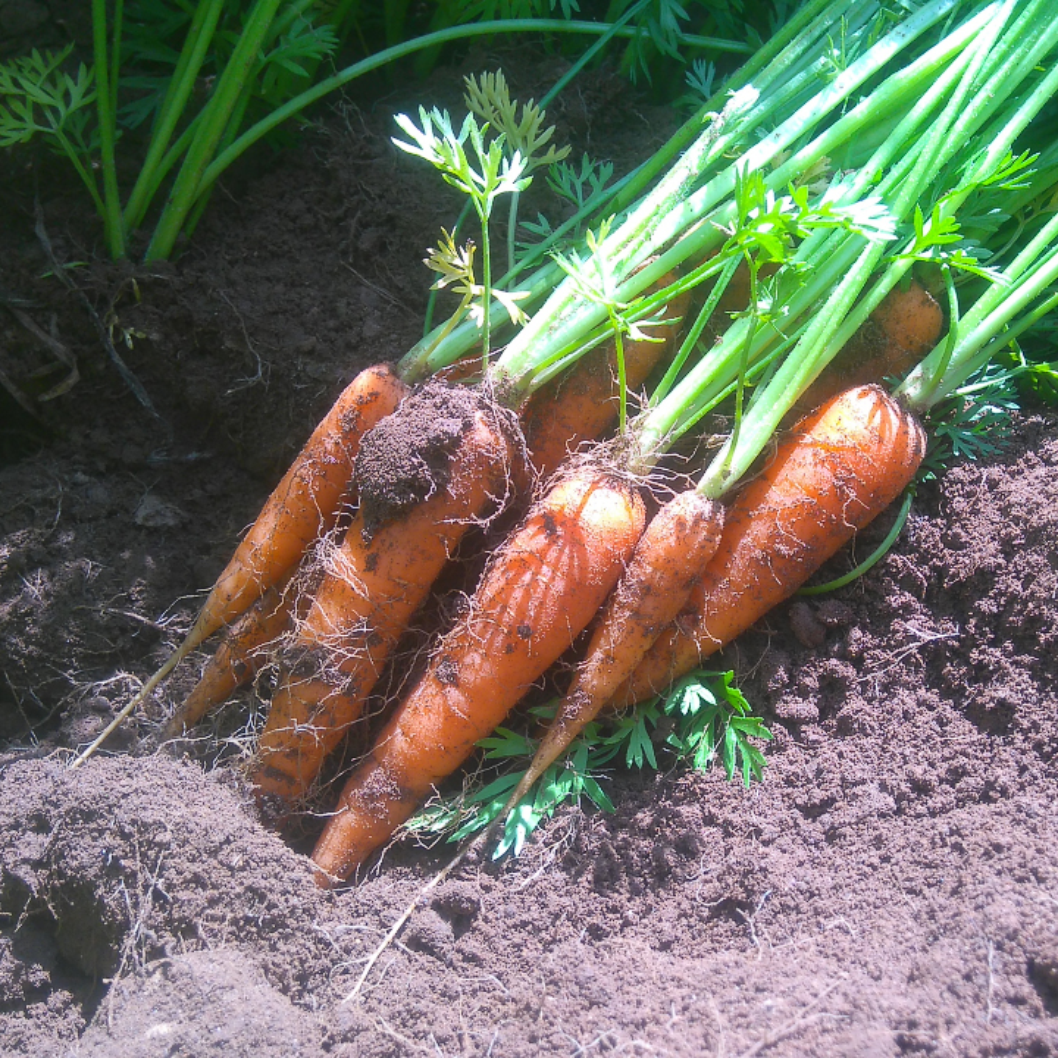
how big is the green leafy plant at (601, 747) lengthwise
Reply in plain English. Judging from the image, the green leafy plant at (601, 747) is about 4.2 inches long.
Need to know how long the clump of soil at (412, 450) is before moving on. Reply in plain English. Based on the photo, the length of the clump of soil at (412, 450) is estimated at 1.9 inches.
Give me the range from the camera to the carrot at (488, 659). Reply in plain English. Judging by eye, the carrot at (488, 659) is 13.3 inches from the camera.
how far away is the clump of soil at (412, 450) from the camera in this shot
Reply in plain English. The clump of soil at (412, 450) lies at roughly 12.7 inches from the camera.
